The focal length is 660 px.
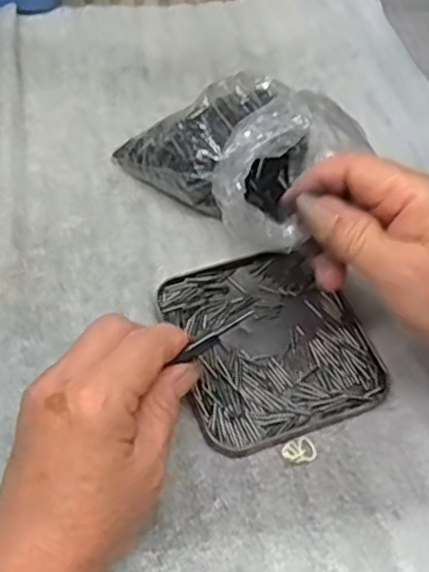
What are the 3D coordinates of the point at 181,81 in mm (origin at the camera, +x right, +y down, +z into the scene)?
(-24, -148, 464)

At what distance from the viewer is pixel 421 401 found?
0.352m

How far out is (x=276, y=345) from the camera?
0.366m

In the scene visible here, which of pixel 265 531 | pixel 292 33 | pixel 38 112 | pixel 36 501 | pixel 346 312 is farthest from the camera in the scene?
pixel 292 33

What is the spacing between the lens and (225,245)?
0.398 metres

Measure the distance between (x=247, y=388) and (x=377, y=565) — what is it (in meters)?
0.097

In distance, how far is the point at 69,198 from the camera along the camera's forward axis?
401mm

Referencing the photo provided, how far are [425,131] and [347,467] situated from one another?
23.4cm

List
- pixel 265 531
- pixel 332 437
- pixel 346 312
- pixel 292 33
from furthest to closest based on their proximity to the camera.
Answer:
pixel 292 33, pixel 346 312, pixel 332 437, pixel 265 531

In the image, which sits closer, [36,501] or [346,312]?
[36,501]

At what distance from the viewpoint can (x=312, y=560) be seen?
0.304 meters

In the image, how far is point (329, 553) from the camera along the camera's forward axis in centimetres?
30.7

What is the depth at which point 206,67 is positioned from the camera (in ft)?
1.555

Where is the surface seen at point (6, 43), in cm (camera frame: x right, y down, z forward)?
(-15.1, -17.6, 45.5)

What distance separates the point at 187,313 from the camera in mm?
366

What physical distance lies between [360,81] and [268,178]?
0.115m

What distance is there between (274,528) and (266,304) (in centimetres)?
12.0

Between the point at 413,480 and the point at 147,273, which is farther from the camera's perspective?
the point at 147,273

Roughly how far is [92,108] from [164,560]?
28.5 cm

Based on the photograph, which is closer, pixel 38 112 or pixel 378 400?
pixel 378 400

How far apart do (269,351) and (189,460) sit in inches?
2.91

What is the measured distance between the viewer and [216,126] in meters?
0.368

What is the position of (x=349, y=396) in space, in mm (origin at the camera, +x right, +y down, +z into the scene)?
(69, 56, 353)
